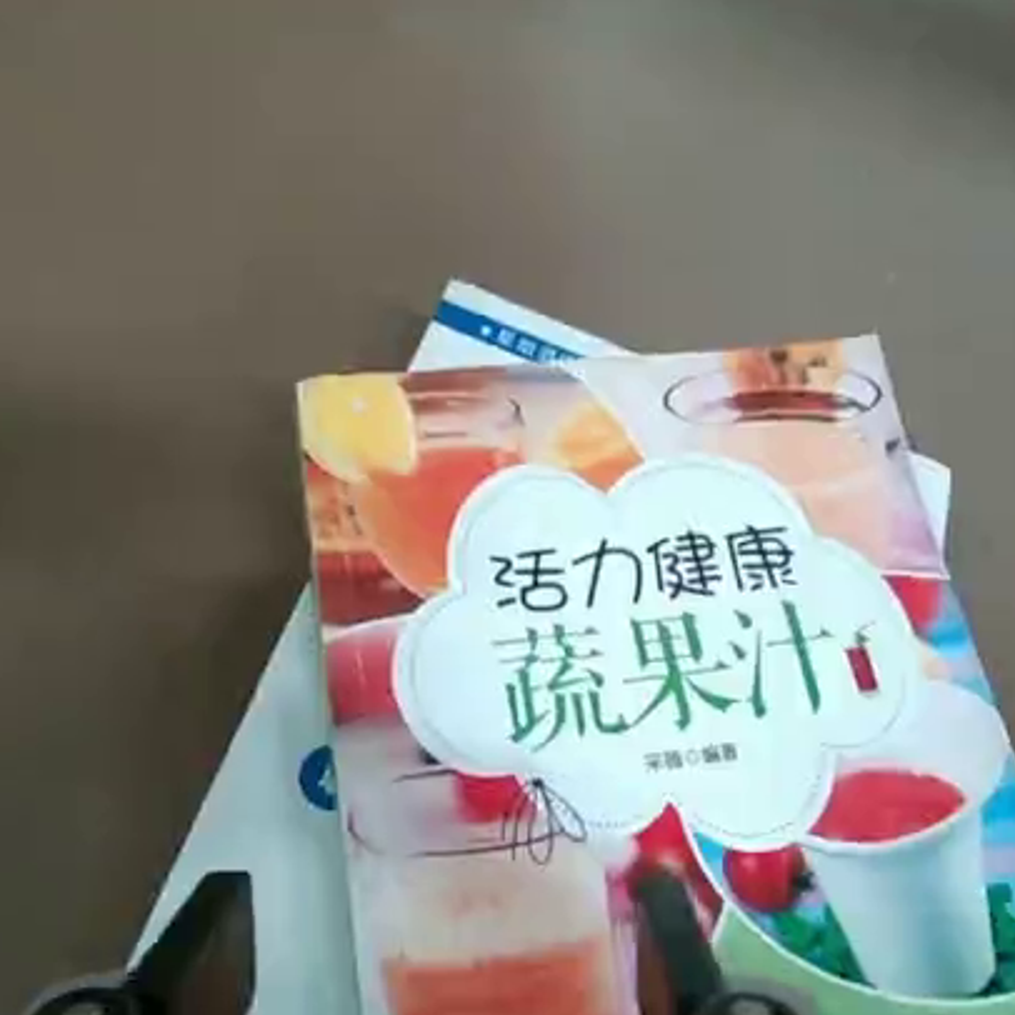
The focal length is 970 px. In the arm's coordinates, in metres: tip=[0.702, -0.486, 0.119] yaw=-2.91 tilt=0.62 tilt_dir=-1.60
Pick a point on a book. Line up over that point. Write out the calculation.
Book: pixel (666, 643)
Going straight down, the gripper lands at: (416, 959)
Offset right in the picture: about 0.063 m
Offset up in the picture: about 0.080 m
Picture right, in the arm's axes = (cos(yaw), sin(yaw)) = (cos(-2.91), sin(-2.91)) = (-0.973, -0.230)
Picture up, in the arm's axes = (-sin(yaw), cos(yaw)) = (0.230, -0.973)
Move = offset right * picture right + offset up * picture up = 0.063 * (-0.973, -0.230) + 0.080 * (0.230, -0.973) = (-0.043, -0.092) m
Goal = tip + move = (0.702, -0.486) + (-0.043, -0.092) = (0.659, -0.578) m
Distance to move = sqrt((-0.043)^2 + (-0.092)^2) = 0.102 m
Lined up before moving (within 0.02 m)? 0.102 >= 0.02, so no
